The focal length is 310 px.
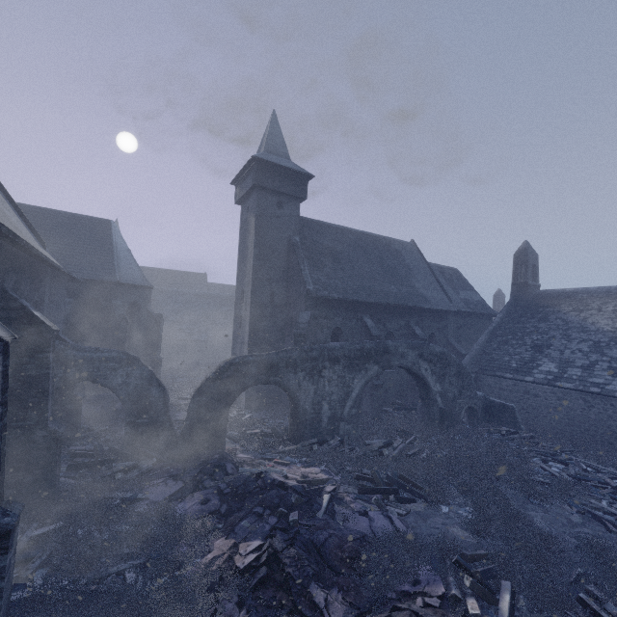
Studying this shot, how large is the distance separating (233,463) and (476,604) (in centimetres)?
752

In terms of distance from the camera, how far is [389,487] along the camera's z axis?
9852 millimetres

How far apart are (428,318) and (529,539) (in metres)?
16.2

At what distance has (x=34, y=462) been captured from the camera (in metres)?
8.14

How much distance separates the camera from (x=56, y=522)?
8.07 meters

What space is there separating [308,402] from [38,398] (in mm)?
8995

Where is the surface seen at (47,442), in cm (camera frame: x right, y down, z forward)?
(-700, 361, 828)

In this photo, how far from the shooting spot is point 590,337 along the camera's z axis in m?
18.4

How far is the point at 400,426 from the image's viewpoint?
53.0 ft

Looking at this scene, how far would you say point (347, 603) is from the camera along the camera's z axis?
5633 millimetres

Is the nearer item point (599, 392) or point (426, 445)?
point (426, 445)

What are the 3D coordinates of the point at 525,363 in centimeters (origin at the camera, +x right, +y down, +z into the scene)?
(1380, 352, 1958)

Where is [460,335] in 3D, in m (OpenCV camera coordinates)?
(12.47, 2.18, 25.34)

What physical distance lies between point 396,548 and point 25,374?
1031 cm

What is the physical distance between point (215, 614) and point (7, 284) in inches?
360

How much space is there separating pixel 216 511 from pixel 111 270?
1796 cm

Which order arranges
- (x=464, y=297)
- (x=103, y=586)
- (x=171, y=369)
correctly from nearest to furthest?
(x=103, y=586) → (x=464, y=297) → (x=171, y=369)

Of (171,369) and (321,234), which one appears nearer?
(321,234)

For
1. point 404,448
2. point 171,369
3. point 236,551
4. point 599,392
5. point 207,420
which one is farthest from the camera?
point 171,369

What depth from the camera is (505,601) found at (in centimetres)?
596

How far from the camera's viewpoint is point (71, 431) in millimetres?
11953

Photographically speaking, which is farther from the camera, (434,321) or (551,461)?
(434,321)

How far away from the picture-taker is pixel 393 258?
81.5 ft
